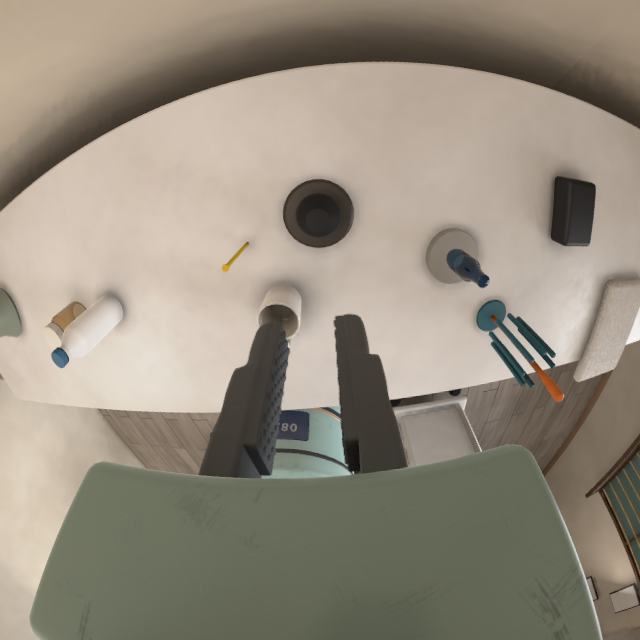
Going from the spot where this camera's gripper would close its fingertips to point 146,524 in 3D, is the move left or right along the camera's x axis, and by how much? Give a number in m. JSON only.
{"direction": "left", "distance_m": 0.024}

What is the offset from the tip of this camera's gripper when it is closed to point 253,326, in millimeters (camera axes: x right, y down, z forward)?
(-120, 15, 387)

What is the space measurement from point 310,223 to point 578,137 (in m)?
0.564

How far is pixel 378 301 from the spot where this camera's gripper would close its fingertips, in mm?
377

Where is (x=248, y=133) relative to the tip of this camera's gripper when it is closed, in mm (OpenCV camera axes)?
(-103, -275, 220)

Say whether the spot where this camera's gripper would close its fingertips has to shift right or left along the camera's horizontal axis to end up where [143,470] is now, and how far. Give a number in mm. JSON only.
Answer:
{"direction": "left", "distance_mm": 30}

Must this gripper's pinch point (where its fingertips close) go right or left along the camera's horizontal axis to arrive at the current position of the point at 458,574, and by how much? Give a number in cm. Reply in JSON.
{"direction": "right", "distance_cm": 2.0}

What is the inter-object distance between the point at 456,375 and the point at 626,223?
23.79 inches

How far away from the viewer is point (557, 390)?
0.987 feet

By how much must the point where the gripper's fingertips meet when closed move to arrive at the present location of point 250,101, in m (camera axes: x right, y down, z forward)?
(-0.099, -0.320, 0.193)

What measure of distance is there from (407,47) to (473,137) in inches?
13.71

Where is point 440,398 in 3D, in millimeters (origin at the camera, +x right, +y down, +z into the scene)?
(861, 561, 1868)

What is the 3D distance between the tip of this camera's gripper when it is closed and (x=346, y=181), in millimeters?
333

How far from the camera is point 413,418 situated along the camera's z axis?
5.394ft

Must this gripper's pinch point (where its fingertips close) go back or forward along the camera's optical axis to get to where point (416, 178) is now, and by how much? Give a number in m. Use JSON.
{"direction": "forward", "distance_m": 0.253}

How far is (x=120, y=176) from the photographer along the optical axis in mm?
371

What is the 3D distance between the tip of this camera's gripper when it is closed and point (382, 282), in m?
0.365

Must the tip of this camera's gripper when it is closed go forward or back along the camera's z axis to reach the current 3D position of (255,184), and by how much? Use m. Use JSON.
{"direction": "forward", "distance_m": 0.261}

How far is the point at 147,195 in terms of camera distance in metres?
0.394

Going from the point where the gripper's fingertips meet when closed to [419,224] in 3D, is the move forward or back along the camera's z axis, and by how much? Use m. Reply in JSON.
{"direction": "forward", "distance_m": 0.290}
